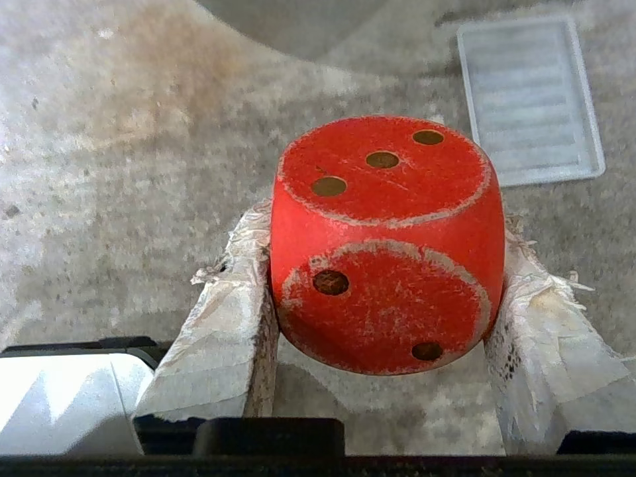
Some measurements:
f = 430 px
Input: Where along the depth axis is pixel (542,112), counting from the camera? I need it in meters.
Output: 0.653 meters
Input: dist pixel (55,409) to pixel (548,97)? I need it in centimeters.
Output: 76.5 centimeters
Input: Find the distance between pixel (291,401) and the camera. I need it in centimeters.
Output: 62.9 centimeters
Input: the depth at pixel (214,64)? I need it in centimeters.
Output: 74.2 centimeters
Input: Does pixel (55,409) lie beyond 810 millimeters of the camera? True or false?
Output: false
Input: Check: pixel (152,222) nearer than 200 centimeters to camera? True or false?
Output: true
